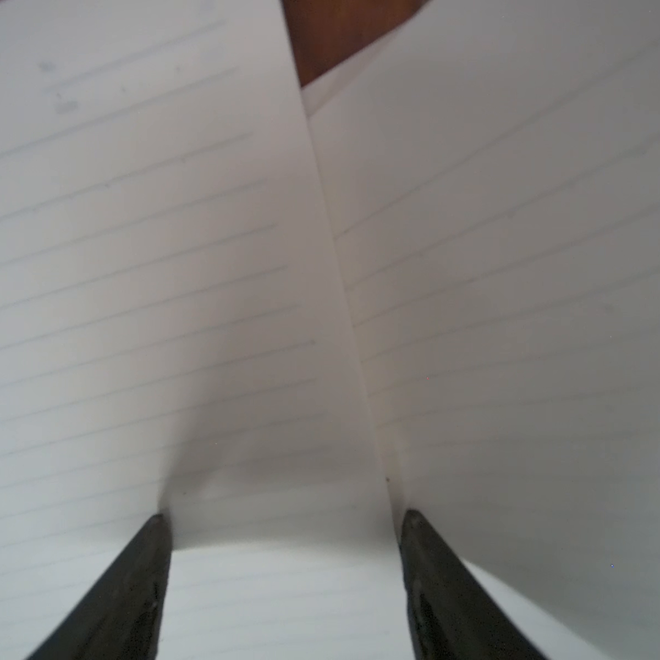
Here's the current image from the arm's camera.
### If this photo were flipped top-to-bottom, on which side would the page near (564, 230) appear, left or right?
Right

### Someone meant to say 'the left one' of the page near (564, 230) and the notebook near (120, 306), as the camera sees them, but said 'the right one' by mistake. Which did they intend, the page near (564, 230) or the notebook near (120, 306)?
The notebook

